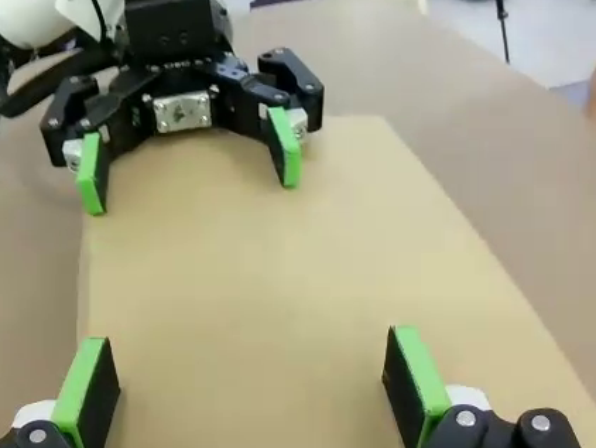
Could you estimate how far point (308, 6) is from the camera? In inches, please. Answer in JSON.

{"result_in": 28.9}

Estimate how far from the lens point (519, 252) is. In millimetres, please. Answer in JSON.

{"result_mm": 345}

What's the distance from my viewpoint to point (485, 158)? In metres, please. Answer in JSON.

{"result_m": 0.427}

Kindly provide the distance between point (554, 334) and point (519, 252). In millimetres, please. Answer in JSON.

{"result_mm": 73}

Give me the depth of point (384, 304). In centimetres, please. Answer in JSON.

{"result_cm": 19.6}

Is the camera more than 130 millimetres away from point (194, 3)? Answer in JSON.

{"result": true}

